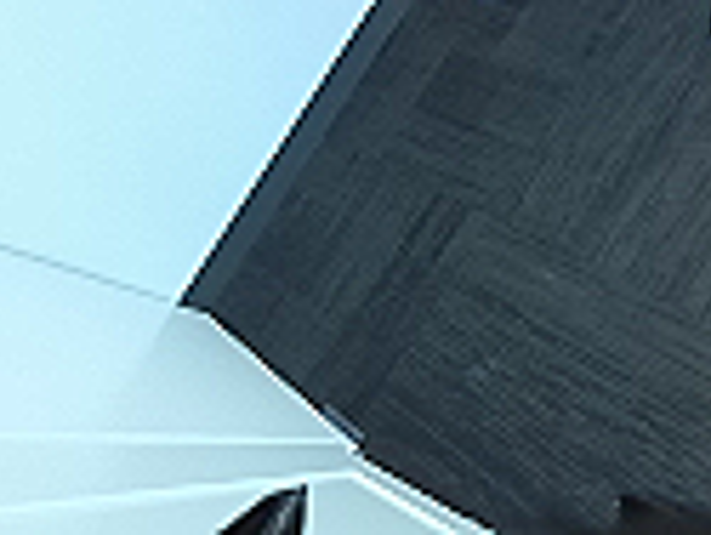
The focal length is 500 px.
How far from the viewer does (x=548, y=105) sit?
1027 millimetres

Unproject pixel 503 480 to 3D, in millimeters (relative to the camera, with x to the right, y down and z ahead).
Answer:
(260, 375, 854)

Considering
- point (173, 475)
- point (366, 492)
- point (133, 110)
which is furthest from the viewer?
point (133, 110)

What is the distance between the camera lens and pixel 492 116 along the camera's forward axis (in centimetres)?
108.7

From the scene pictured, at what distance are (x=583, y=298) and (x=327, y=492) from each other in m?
0.56

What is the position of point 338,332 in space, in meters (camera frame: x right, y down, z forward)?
(-0.037, 0.146, 1.112)

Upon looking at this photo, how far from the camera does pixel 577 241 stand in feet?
3.00

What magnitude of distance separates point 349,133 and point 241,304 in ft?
1.70

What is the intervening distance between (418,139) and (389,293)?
37.6cm

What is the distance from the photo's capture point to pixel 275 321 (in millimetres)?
1209

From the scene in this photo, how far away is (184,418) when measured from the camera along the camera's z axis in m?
0.68

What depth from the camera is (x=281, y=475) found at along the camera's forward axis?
653 mm

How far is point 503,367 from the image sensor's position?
2.990ft

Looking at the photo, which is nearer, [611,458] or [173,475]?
[173,475]

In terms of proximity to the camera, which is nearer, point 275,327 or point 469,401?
point 469,401

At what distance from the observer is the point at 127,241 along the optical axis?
1.10 m

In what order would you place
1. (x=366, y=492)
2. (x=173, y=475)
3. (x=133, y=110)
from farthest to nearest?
(x=133, y=110), (x=366, y=492), (x=173, y=475)

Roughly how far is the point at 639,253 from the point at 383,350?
52.3 cm

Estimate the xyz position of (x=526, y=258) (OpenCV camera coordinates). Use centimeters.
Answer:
(33.3, -1.7, 95.2)

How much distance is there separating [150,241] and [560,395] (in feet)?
2.97

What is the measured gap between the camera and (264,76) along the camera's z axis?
1.14 meters

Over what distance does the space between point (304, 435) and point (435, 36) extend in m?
1.00

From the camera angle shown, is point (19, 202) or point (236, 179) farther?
point (236, 179)
